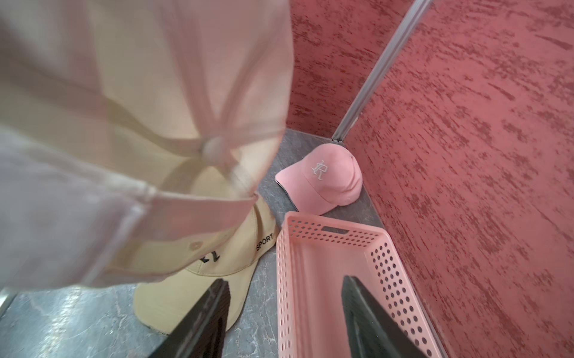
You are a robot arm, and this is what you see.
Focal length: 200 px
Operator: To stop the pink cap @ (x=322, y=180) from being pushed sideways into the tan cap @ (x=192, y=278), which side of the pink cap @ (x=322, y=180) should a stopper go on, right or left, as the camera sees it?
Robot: left
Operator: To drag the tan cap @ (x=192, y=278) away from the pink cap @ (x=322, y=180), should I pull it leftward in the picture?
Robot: yes
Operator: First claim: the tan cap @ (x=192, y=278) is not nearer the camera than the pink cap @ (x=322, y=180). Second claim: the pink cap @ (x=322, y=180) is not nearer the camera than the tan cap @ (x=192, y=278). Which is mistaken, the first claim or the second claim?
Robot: the first claim
